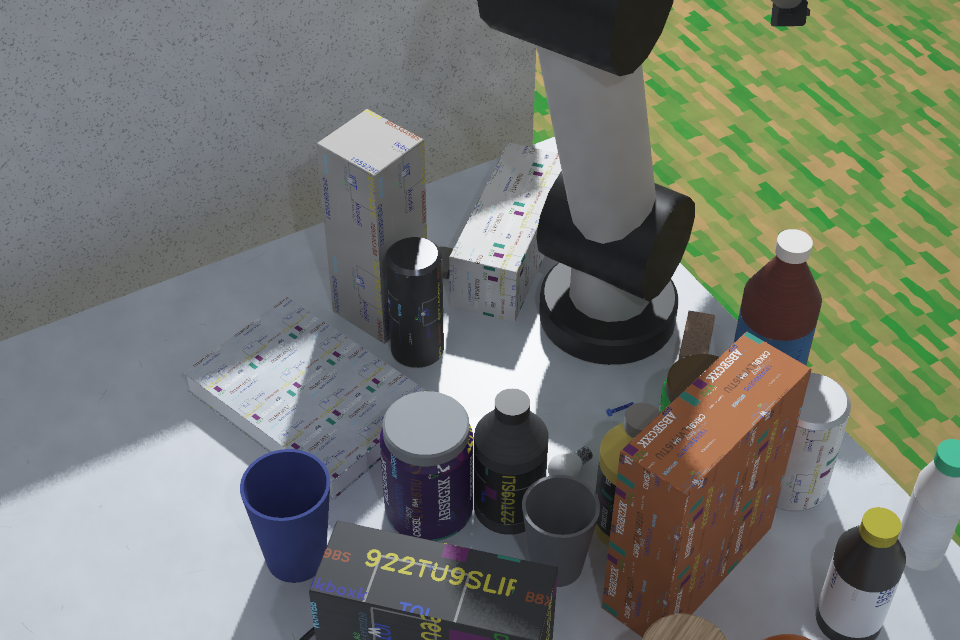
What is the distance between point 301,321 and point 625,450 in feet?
1.52

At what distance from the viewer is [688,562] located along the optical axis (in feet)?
3.69

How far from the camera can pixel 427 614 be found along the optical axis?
38.00 inches

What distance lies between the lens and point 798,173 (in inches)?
108.58

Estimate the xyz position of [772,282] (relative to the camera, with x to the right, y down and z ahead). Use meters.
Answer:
(0.254, -0.033, 1.236)

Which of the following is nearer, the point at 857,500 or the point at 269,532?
the point at 269,532

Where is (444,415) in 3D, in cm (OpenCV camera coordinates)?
(-3.0, 8.1, 120.7)

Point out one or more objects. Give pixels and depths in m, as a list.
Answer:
- box [702, 483]: 1.050 m

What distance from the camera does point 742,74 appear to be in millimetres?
2982

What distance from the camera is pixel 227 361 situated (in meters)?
1.38

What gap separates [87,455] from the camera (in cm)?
133.0

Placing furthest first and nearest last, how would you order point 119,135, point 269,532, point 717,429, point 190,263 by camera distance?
point 190,263
point 119,135
point 269,532
point 717,429

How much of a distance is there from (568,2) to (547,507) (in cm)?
44.0

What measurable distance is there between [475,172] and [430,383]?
1.064 feet

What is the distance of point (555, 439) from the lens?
1.35 metres

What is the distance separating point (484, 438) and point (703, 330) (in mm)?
305

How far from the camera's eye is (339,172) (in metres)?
1.31
